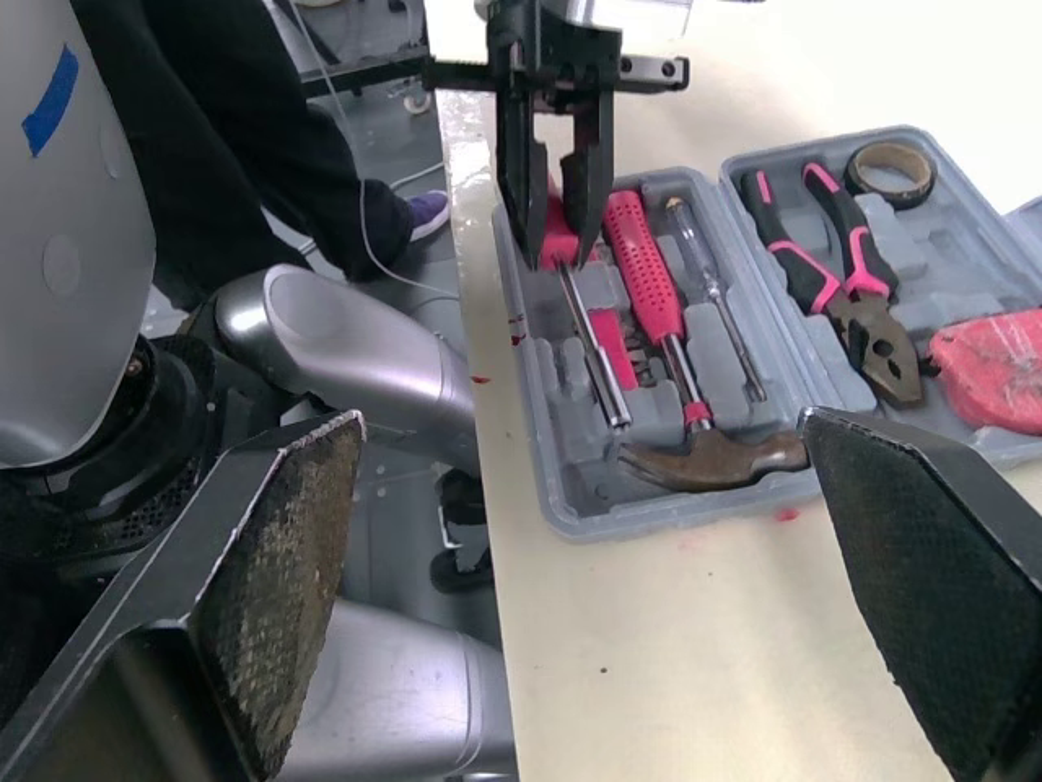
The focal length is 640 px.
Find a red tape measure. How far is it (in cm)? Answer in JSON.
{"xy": [995, 349], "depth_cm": 26.6}
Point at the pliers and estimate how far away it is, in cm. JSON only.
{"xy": [881, 346], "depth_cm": 28.0}
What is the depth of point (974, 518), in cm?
6.3
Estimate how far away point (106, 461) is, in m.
0.293
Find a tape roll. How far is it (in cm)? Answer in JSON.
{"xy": [893, 163], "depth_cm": 34.3}
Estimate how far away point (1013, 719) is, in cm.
6.0
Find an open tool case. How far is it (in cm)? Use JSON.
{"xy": [562, 473], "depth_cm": 26.3}
